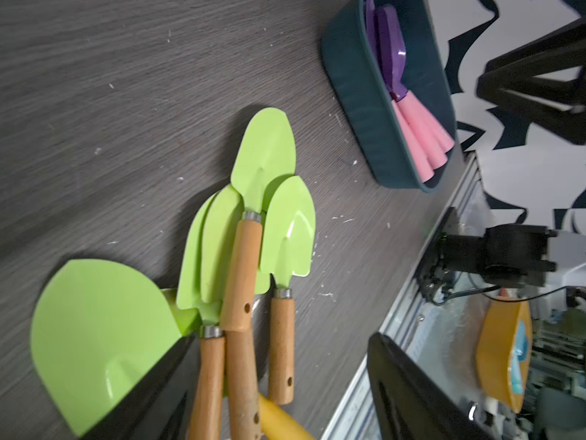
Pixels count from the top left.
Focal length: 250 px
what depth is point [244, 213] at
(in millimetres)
207 mm
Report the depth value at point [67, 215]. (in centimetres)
14.0 cm
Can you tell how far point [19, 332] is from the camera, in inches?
5.0 in
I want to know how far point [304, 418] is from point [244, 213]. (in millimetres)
224 mm
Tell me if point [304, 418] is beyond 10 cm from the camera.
yes
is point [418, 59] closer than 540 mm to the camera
yes
